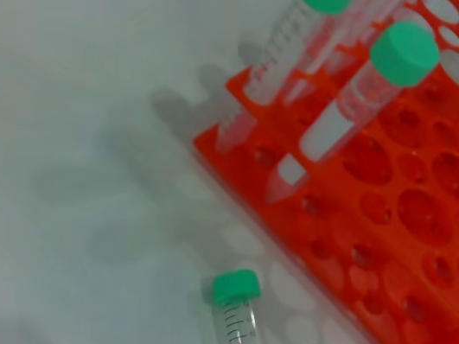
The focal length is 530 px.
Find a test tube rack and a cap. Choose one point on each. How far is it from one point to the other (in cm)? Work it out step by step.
Test tube rack: pixel (371, 222), depth ≈ 21.5 cm
Cap: pixel (405, 52), depth ≈ 17.3 cm
Gap in the image plane ≈ 5.7 cm
Depth gap = 21.5 − 17.3 = 4.2 cm
Total distance = √(gap in the image plane² + depth gap²) = √(5.7² + 4.2²) = 7.1 cm
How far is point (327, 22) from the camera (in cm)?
19.3
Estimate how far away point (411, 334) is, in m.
0.25
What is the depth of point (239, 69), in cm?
31.3
